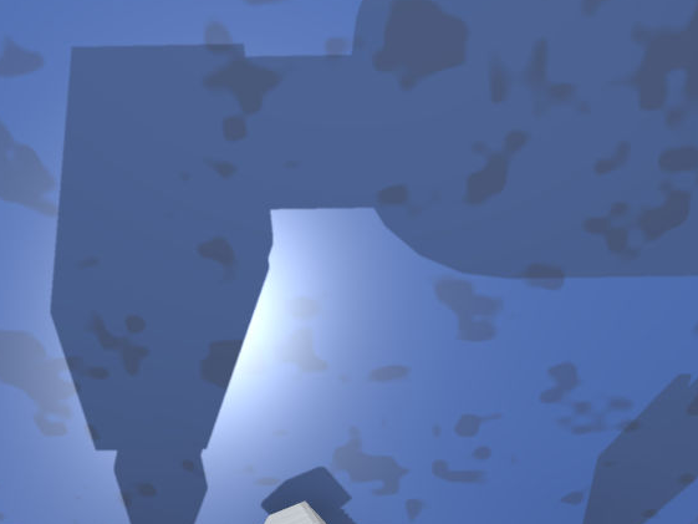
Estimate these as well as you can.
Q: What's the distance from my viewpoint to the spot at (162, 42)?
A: Approx. 7.5 centimeters
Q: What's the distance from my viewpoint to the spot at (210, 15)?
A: Approx. 7.3 centimeters
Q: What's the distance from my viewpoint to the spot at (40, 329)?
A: Approx. 9.5 centimeters
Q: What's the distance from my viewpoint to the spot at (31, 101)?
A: Approx. 7.8 centimeters
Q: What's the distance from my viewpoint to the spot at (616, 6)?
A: Approx. 7.2 centimeters
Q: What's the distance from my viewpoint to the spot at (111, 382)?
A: Approx. 10.1 centimeters
